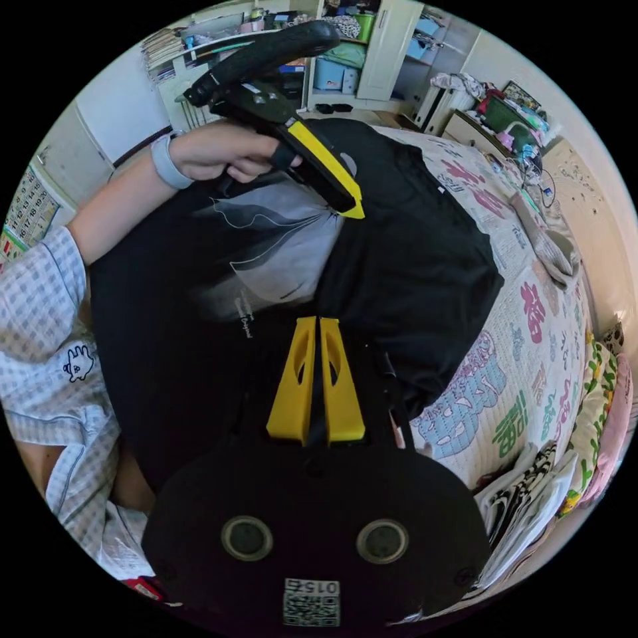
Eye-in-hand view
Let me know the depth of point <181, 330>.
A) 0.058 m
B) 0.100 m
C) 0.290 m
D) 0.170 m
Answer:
D)
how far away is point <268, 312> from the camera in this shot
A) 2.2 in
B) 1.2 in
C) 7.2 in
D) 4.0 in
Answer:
C)
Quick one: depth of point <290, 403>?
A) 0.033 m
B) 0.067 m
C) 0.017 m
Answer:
B)
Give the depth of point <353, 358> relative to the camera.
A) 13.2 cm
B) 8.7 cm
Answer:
B)
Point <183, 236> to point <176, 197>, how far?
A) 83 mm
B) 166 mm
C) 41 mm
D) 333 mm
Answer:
A)
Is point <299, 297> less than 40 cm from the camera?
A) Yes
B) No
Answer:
A)
